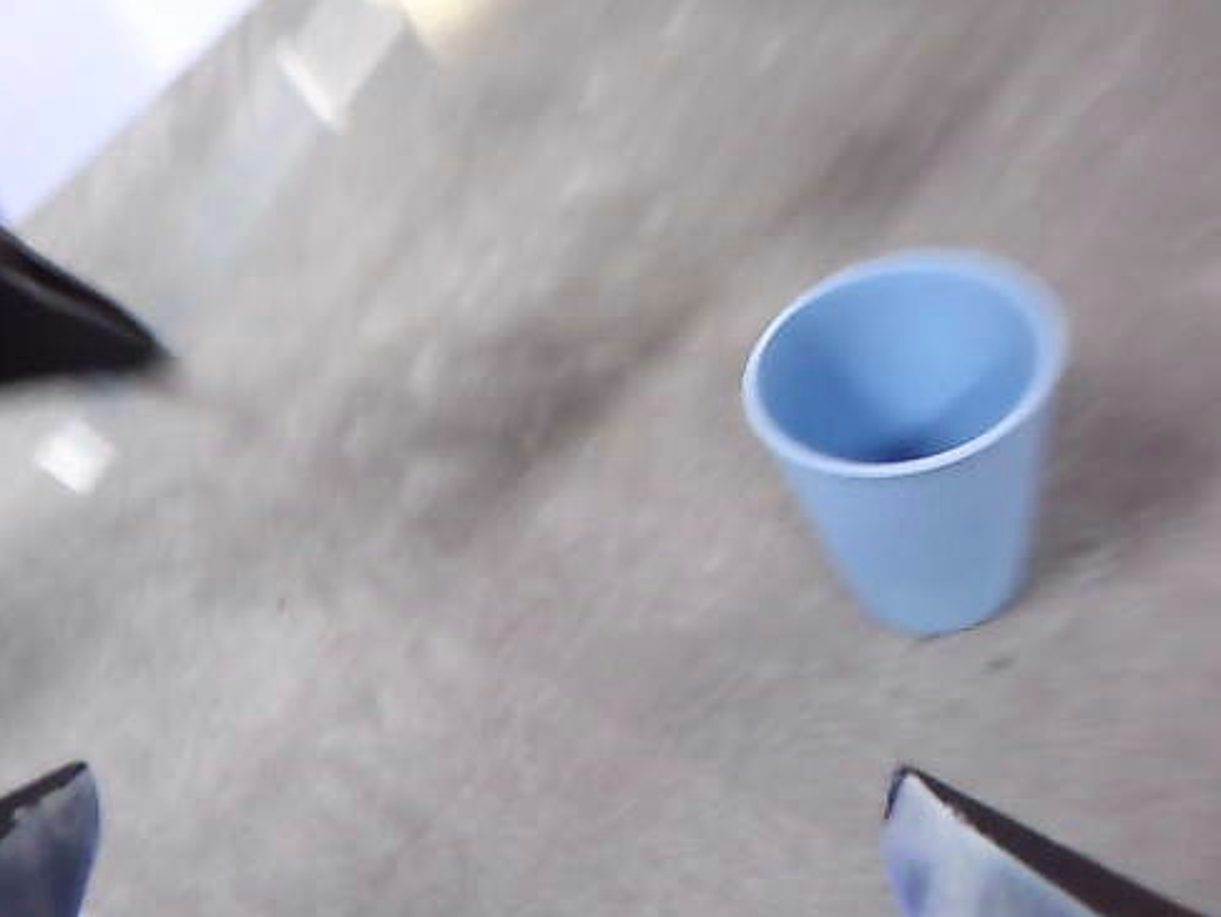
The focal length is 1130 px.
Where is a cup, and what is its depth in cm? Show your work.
Position in the image: (905, 378)
Endpoints: (862, 604), (925, 253)
Span in the image = sqrt((925 - 862)^2 + (604 - 253)^2) = 357 px
Real span ≈ 11.6 cm
Depth = focal length * real span / span in the image = 1130 * 11.6 / 357 = 36.7 cm
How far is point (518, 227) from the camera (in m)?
0.602
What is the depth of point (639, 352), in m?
0.515
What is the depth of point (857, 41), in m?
0.580
